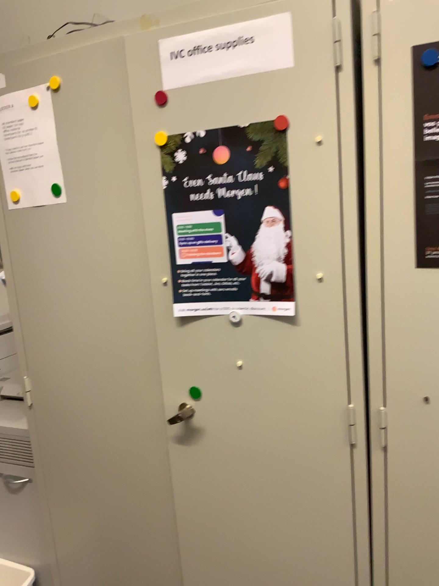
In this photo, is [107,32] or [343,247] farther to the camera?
[107,32]

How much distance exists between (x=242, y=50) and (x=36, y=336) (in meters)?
0.95

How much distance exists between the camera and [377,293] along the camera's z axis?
1.02 meters

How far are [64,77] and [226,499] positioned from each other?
3.72 ft

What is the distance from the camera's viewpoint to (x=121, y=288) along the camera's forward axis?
1251 mm

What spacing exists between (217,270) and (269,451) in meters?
0.45

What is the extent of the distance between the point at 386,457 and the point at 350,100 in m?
0.77

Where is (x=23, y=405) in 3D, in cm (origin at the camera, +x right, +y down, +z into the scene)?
(-66, 40, 166)

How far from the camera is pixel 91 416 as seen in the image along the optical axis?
1.38m

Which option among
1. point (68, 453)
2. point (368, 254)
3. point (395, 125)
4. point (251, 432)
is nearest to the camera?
point (395, 125)

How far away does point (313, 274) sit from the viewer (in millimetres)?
1065

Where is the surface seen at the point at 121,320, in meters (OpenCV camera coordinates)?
(-0.25, 0.09, 1.27)

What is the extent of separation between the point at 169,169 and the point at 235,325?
392 millimetres

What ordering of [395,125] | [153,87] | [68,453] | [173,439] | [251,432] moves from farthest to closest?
[68,453], [173,439], [251,432], [153,87], [395,125]

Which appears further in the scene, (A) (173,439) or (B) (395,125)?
(A) (173,439)

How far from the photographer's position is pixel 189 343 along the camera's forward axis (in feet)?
3.93

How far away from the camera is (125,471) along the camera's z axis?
1359 millimetres

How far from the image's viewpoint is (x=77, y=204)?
1.26 metres

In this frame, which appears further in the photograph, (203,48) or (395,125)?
(203,48)

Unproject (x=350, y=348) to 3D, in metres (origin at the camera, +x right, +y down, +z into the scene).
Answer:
(0.29, 0.13, 1.07)

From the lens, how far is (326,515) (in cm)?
116

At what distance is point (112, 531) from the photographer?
1424 mm

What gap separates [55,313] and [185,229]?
490 mm
